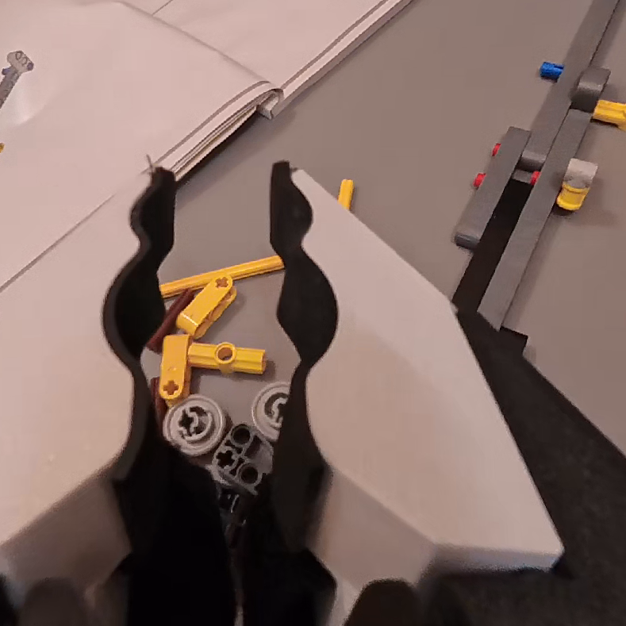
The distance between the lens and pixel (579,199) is 0.218 metres.
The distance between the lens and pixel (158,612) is 0.167 metres.
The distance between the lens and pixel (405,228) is 0.226 metres.
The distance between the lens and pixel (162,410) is 0.194 metres.
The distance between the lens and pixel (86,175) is 0.238 metres.
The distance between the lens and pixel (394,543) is 0.070 metres.
